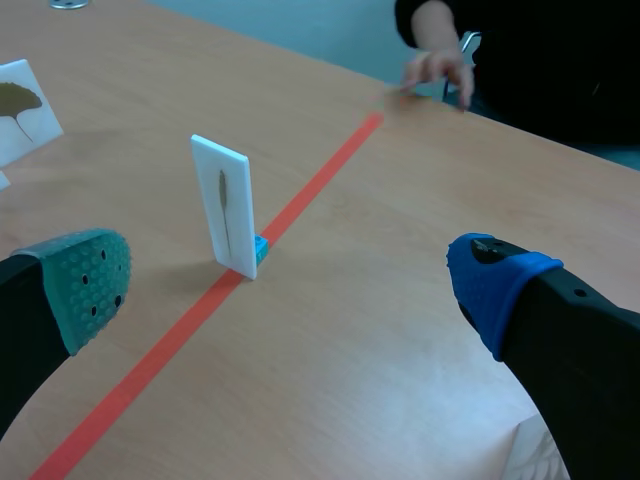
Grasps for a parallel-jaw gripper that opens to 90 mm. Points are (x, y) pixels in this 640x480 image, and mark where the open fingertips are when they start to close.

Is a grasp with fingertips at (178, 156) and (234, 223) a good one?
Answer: No

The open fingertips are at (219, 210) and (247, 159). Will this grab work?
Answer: Yes

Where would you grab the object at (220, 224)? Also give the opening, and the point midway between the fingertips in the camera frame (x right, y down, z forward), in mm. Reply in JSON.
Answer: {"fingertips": [[170, 168], [277, 192]], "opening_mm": 89, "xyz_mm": [-81, -45, 306]}

